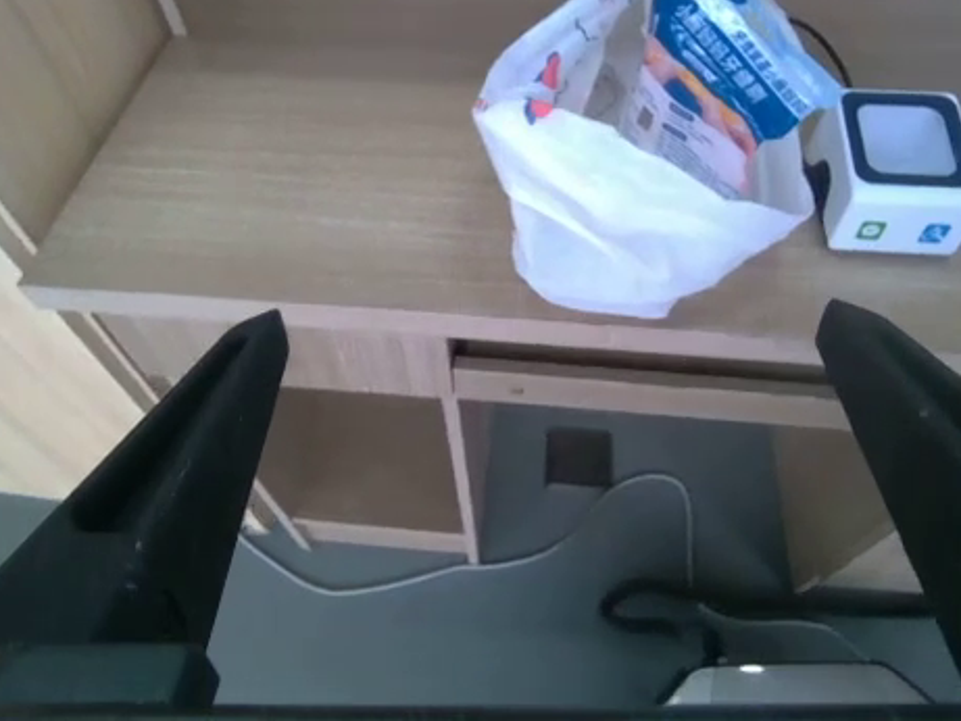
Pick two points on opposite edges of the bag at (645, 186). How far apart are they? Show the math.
Real span ~ 23.2 cm
Edge pixels: (527, 34), (719, 281)
Span in the image = sqrt((719 - 527)**2 + (281 - 34)**2) = 313 px
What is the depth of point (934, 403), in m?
0.100
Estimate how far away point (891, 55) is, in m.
0.665
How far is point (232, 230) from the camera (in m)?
0.540
